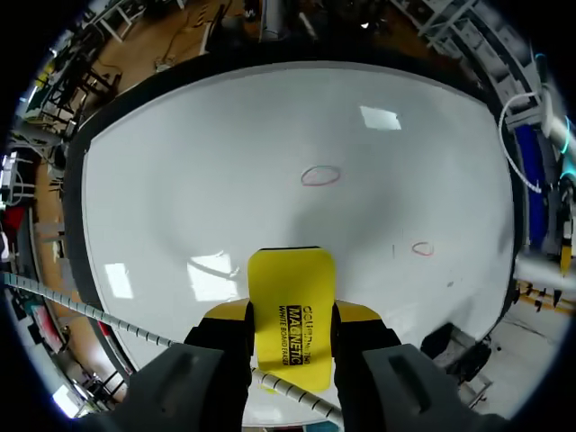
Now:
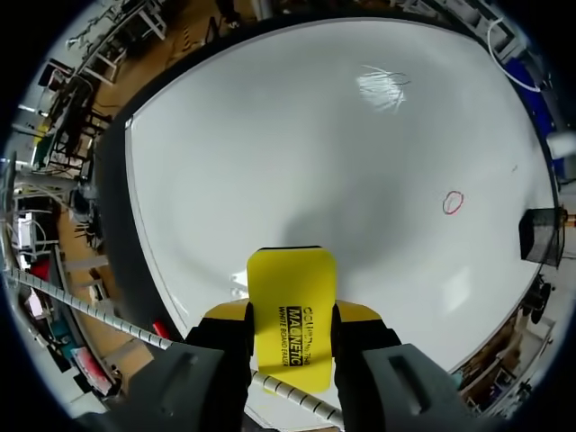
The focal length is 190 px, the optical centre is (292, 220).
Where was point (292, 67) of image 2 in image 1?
[202, 146]
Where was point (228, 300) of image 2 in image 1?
[140, 326]
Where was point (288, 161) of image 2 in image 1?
[174, 255]
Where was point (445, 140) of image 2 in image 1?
[340, 264]
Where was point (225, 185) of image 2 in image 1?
[136, 255]
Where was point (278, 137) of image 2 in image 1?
[170, 231]
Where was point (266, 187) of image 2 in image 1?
[159, 269]
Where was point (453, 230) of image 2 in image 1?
hidden
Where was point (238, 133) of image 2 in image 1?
[146, 215]
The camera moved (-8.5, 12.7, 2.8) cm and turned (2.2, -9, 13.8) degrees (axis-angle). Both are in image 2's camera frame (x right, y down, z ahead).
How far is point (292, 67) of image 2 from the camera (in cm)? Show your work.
Same point in image 1: (202, 146)
Lens distortion: too large to triangulate
Estimated depth ≈ 16.7 cm
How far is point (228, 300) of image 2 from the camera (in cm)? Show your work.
Same point in image 1: (140, 326)
Lens distortion: too large to triangulate
Estimated depth ≈ 17.2 cm
